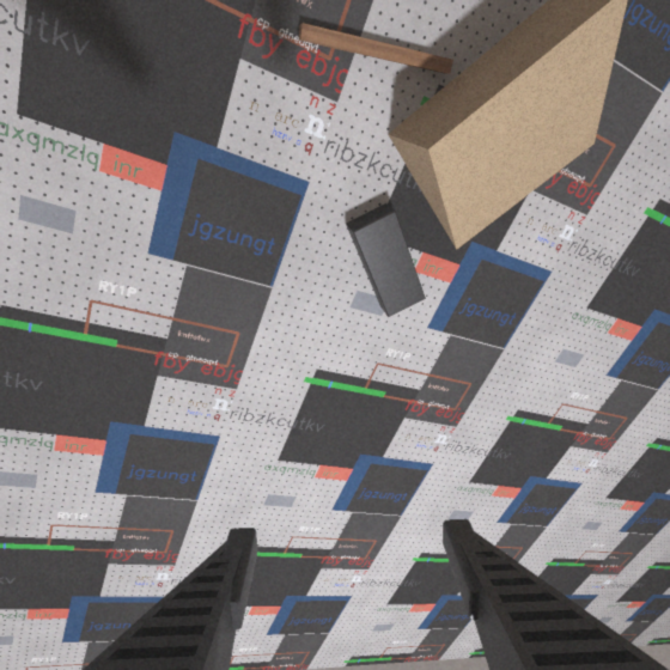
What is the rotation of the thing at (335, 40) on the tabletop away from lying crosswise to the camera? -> roughly 10 deg
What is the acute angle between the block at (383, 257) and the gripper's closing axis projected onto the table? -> roughly 68 deg
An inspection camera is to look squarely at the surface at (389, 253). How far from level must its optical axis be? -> roughly 90 deg
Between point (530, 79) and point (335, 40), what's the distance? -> roughly 4.8 inches
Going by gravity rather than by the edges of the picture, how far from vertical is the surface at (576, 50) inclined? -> roughly 58 deg
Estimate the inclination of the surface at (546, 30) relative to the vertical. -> roughly 0 deg
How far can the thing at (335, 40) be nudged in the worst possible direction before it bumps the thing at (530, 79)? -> roughly 0.3 inches
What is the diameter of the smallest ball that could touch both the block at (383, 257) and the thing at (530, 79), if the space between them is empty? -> roughly 1.1 inches
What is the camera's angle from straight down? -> roughly 33 deg
